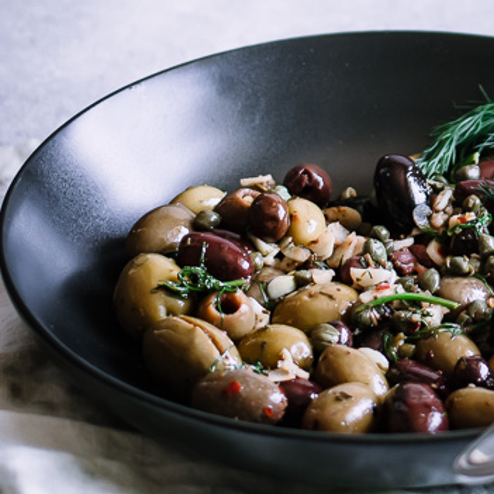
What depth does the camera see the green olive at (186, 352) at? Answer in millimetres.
I'd estimate 773 millimetres.
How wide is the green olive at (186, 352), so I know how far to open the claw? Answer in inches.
1 inch or so.
